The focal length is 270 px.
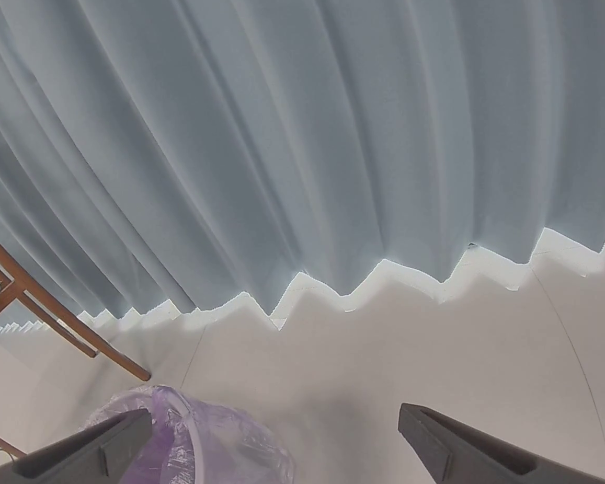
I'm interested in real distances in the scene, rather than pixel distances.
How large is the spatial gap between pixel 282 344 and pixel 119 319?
0.696m

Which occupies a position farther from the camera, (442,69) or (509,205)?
(509,205)

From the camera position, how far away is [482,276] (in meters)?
0.524

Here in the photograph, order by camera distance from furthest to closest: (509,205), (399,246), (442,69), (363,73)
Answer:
(399,246) > (509,205) > (363,73) > (442,69)

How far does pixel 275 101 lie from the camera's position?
1.189 feet

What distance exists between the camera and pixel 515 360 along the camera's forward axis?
1.187 feet

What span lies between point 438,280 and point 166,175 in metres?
0.601

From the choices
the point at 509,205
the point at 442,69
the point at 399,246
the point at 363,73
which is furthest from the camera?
the point at 399,246

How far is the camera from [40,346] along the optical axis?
88.8cm

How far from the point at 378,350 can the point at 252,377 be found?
260mm

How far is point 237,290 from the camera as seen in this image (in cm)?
68.7

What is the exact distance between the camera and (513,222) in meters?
0.446

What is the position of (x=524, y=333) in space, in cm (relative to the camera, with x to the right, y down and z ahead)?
(40.4, 14.9, 39.1)

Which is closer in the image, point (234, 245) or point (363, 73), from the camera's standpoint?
point (363, 73)

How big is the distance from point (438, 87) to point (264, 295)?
491mm

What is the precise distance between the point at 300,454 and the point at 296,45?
2.062ft

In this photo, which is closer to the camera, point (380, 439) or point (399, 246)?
point (380, 439)

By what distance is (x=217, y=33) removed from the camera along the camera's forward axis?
347 millimetres

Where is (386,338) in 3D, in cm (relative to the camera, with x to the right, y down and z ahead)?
(16.4, 18.1, 48.8)

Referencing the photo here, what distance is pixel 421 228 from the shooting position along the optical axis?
486 mm

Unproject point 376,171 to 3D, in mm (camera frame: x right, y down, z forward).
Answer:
(135, -131, 490)

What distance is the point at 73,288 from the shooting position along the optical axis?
0.775 metres

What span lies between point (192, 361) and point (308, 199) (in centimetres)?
47.2
